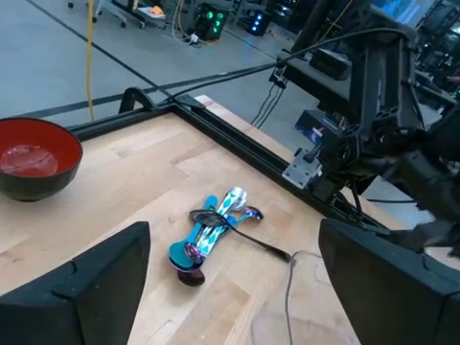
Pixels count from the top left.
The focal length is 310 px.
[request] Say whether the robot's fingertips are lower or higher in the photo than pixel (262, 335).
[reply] The robot's fingertips are higher in the photo.
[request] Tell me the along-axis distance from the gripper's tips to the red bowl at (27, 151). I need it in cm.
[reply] About 27.5cm.
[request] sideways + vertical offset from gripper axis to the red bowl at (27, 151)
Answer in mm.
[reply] The gripper should go 232mm left and 48mm down.
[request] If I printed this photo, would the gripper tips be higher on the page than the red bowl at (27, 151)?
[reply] No.
